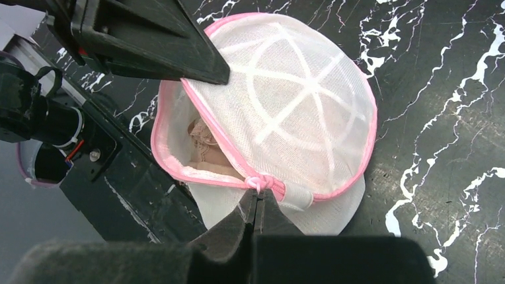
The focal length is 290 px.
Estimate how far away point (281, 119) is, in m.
0.19
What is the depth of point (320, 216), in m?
0.22
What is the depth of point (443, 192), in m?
0.26
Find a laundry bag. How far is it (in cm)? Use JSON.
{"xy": [273, 131], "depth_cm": 18.2}
